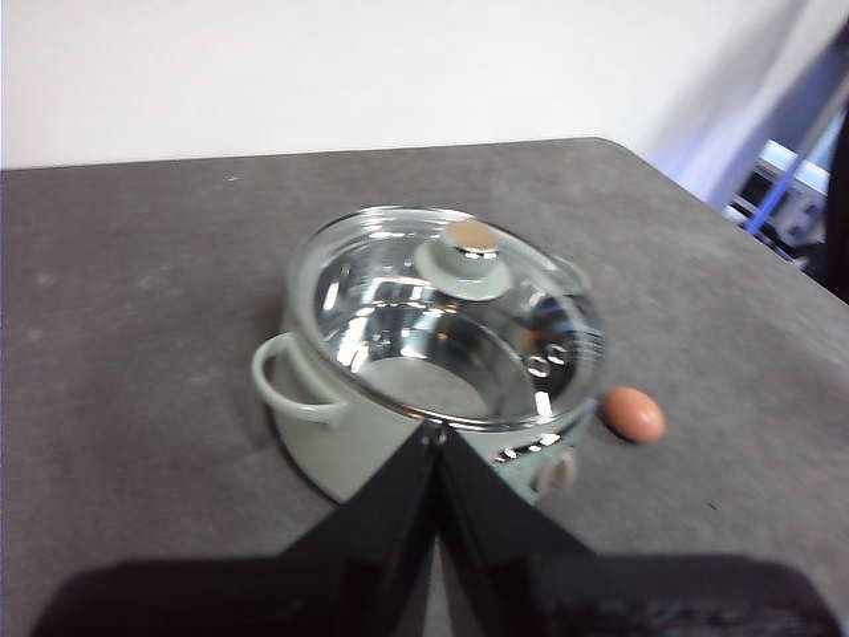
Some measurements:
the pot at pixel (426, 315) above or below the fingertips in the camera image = above
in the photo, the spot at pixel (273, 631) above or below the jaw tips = below
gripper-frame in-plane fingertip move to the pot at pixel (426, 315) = 0.7 cm left; 10.8 cm down
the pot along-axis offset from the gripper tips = 37.7 cm
